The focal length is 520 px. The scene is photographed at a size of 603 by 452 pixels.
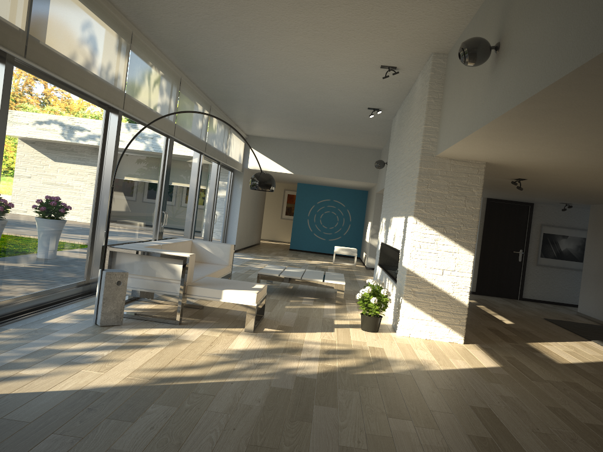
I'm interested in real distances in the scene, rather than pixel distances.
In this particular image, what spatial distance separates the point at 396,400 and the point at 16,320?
3.13 metres

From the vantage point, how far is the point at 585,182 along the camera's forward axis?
621 cm

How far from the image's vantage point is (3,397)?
2780mm

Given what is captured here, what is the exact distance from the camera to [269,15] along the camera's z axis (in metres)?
5.07

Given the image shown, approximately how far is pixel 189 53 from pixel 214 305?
3.50 metres

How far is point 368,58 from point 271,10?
4.97 feet

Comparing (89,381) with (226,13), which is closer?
(89,381)

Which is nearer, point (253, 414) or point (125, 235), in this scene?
point (253, 414)

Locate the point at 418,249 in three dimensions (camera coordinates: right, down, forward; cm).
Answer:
(126, 33, 558)

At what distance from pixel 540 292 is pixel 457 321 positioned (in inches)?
226

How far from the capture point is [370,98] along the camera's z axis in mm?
7949

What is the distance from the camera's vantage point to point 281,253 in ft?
49.0

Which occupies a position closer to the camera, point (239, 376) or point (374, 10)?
point (239, 376)

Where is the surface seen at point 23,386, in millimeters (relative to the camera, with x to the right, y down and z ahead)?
(-1580, 950, 2966)

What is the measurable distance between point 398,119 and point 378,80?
4.98 feet

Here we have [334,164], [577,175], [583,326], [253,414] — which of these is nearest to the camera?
[253,414]

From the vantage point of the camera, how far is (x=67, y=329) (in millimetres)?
4274

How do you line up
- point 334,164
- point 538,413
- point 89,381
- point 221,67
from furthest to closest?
point 334,164 > point 221,67 > point 538,413 > point 89,381

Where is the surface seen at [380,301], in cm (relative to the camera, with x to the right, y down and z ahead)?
(85, 89, 566)

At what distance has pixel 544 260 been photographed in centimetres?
1037

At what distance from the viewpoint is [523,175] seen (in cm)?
629

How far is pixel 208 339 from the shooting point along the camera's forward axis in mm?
4494

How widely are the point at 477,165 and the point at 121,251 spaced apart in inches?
147
